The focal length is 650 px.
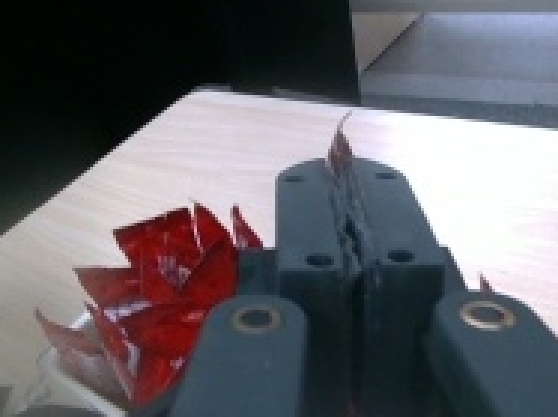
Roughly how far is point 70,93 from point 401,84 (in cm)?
100.0

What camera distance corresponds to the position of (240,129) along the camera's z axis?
60.9cm

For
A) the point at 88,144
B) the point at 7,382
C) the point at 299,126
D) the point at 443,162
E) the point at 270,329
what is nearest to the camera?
the point at 270,329

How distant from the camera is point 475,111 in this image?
1.747 metres

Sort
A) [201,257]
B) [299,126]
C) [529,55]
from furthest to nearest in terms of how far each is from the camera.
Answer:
1. [529,55]
2. [299,126]
3. [201,257]

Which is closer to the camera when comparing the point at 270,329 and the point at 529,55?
the point at 270,329

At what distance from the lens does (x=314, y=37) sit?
158.0 cm

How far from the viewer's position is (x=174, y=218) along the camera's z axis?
0.760ft

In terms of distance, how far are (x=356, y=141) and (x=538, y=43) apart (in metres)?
1.640

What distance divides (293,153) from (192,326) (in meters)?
0.364

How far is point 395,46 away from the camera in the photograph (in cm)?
221.2

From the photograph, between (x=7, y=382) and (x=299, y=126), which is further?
(x=299, y=126)

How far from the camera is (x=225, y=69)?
70.49 inches

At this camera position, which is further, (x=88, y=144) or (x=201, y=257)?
(x=88, y=144)

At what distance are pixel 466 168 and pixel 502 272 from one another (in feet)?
0.362

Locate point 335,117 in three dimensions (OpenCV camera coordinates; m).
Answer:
(0.051, -0.082, 0.579)

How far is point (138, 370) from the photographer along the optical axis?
7.36 inches

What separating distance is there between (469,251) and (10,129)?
4.077 ft

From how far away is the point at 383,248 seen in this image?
0.271ft

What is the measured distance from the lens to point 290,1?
154.8 centimetres

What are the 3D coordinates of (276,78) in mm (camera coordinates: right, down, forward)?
(-7, -350, 1728)

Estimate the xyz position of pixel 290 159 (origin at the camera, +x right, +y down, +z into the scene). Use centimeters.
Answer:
(1.0, -4.2, 54.3)

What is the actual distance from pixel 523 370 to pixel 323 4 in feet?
5.020
